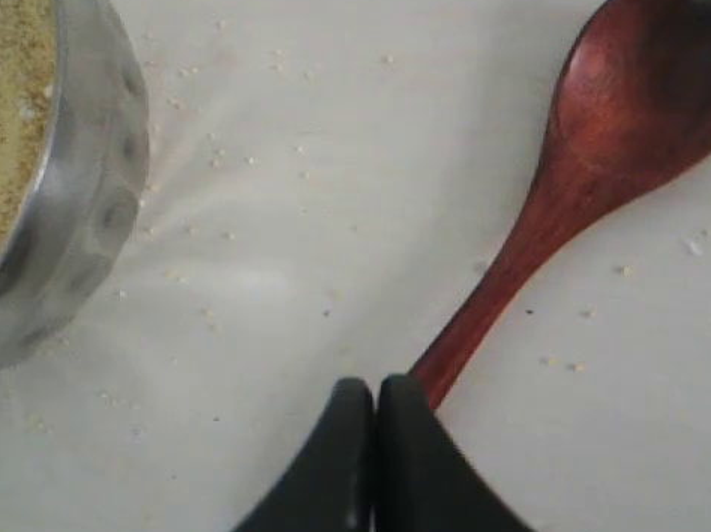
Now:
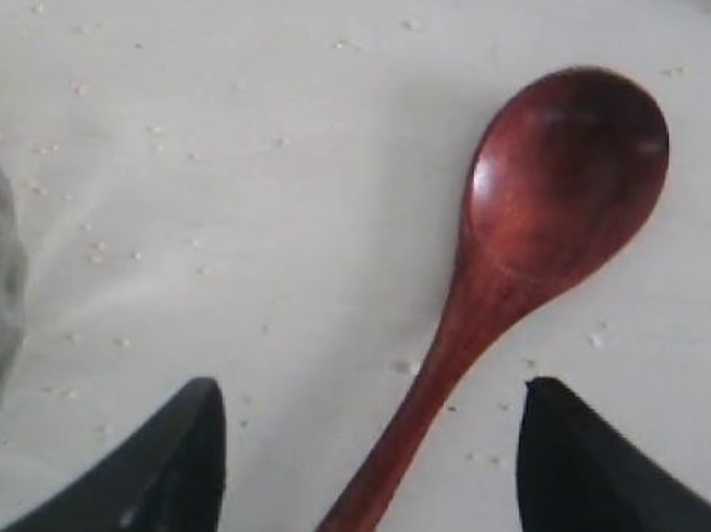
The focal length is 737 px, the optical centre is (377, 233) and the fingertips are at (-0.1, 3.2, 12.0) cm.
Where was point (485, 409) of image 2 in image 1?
[564, 313]
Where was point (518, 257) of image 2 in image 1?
[606, 153]
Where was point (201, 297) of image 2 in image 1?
[301, 198]
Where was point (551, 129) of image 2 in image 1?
[651, 25]
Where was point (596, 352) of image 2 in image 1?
[693, 261]
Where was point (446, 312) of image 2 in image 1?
[525, 207]
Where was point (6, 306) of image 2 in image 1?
[122, 170]
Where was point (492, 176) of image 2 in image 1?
[585, 76]
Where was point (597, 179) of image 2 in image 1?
[699, 73]
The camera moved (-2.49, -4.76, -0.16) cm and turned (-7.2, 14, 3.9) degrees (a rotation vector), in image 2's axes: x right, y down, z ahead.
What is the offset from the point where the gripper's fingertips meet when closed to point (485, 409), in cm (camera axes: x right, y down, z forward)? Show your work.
Match in image 1: (564, 313)
Lens distortion: small
Corrected for the turn = (564, 313) rotated by (7.2, -14, -3.9) degrees = (381, 212)
Shift in y = 212 - 409 = -197 px
Pixels from centre = 212 - 233 = -21 px
Depth = (focal length * move down - pixels from centre * move ahead) / shift = (737 * (-4.76) - (-21) * (-0.16)) / (-197) = (-3508.12 - 3.36) / (-197) = -3511.48 / (-197) = 17.8 cm
Right of the camera = (x - centre x) * depth / focal length = (485 - 377) * 17.8 / 737 = 2.6 cm
Down from the camera = (y - centre y) * depth / focal length = (409 - 233) * 17.8 / 737 = 4.3 cm
From the fingertips = (right, down, depth) - fingertips = (2.6, 4.3, 17.8) - (-0.1, 3.2, 12.0) = (2.7, 1.1, 5.8) cm
Would the fingertips close on that exact spot? no
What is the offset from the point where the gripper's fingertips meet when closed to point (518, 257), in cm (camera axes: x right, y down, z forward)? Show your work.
Match in image 1: (606, 153)
Lens distortion: small
Corrected for the turn = (606, 153) rotated by (7.2, -14, -3.9) degrees = (413, 54)
Shift in y = 54 - 257 = -203 px
Pixels from centre = 54 - 233 = -179 px
Depth = (focal length * move down - pixels from centre * move ahead) / shift = (737 * (-4.76) - (-179) * (-0.16)) / (-203) = (-3508.12 - 28.64) / (-203) = -3536.76 / (-203) = 17.4 cm
Right of the camera = (x - centre x) * depth / focal length = (518 - 377) * 17.4 / 737 = 3.3 cm
Down from the camera = (y - centre y) * depth / focal length = (257 - 233) * 17.4 / 737 = 0.6 cm
From the fingertips = (right, down, depth) - fingertips = (3.3, 0.6, 17.4) - (-0.1, 3.2, 12.0) = (3.4, -2.6, 5.4) cm
Would the fingertips close on that exact spot? no
